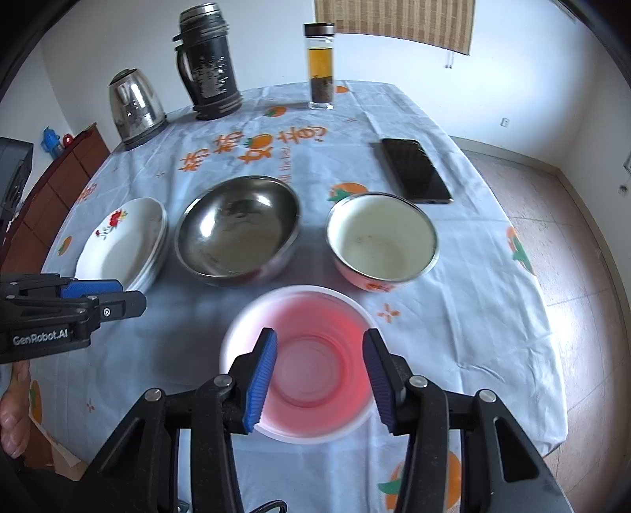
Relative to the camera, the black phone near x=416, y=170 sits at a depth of 13.0 inches.
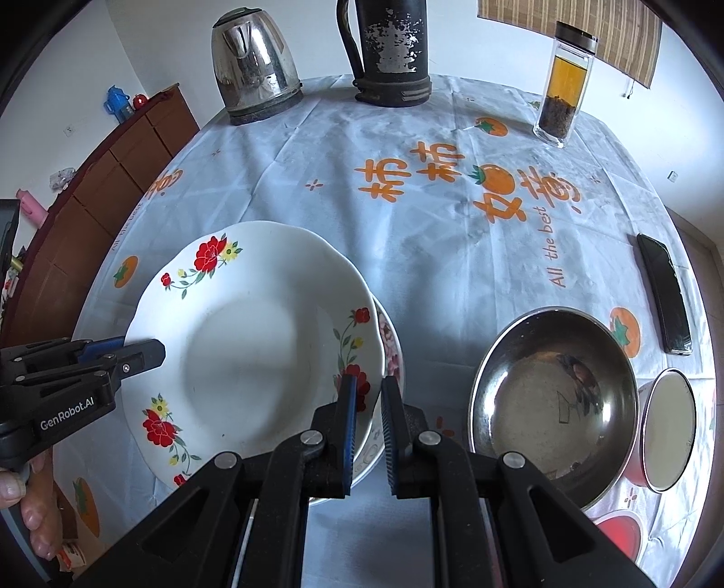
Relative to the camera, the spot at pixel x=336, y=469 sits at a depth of 2.7 inches.
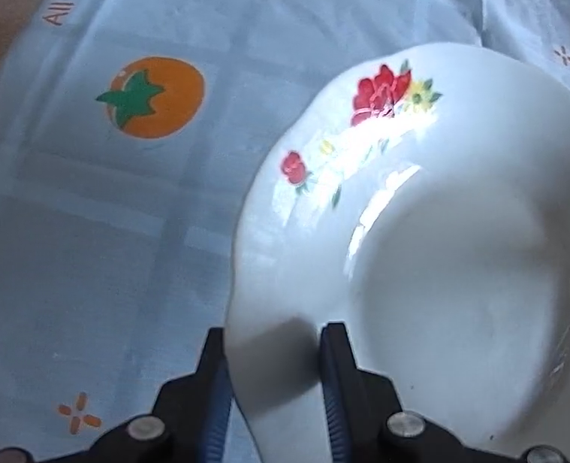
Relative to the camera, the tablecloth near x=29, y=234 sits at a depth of 8.1 inches.
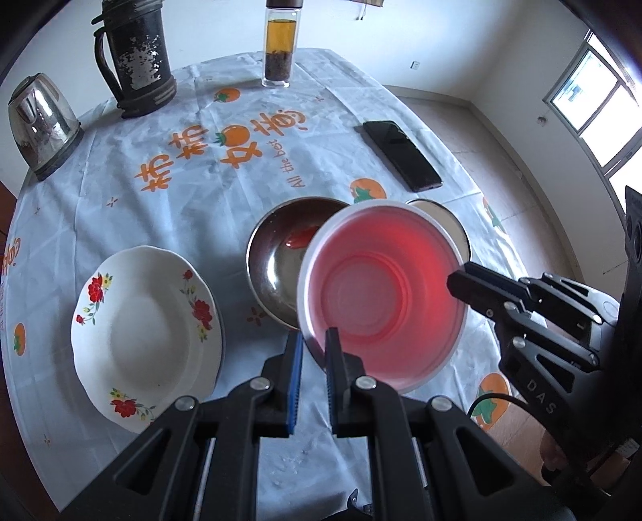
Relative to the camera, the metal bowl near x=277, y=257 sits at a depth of 9.2 inches.
